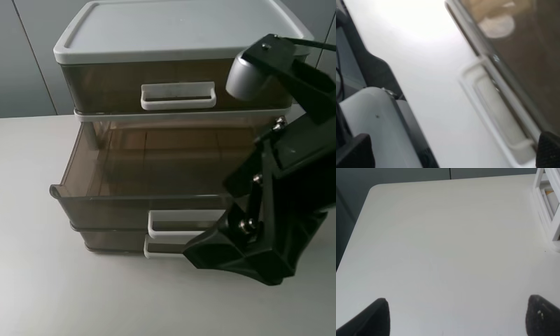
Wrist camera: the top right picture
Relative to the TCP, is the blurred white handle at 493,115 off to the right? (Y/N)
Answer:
Y
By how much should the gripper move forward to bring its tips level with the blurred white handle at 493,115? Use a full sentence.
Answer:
Along where the gripper points, the separation between its tips and the blurred white handle at 493,115 is 0.184 m.
